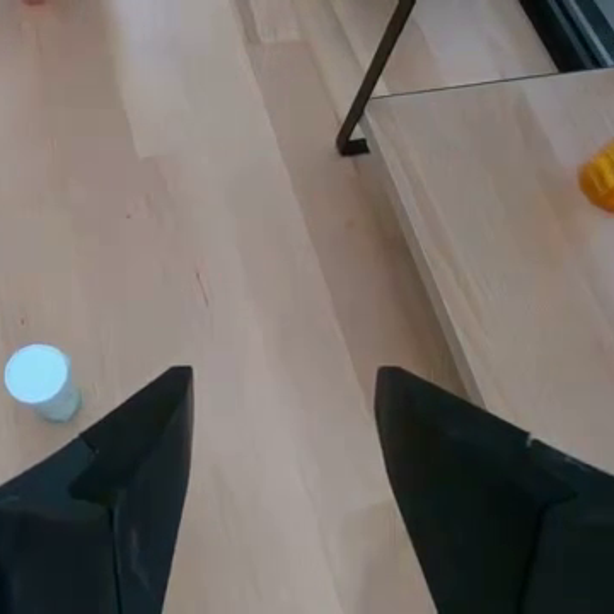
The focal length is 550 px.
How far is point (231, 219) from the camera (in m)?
0.346
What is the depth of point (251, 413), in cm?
30.3
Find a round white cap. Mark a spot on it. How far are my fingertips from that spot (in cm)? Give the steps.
Where the fingertips would meet: at (289, 398), depth ≈ 10.9 cm
Round white cap: at (36, 369), depth ≈ 23.8 cm
Forward = object depth − fingertip depth = 23.8 − 10.9 = 12.9 cm
Right of the fingertips ≈ -9.6 cm
Down from the fingertips ≈ 0.9 cm
Total distance = √(forward² + right² + down²) = √(12.9² + (-9.6)² + 0.9²) = 16.1 cm
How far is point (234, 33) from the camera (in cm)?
40.2
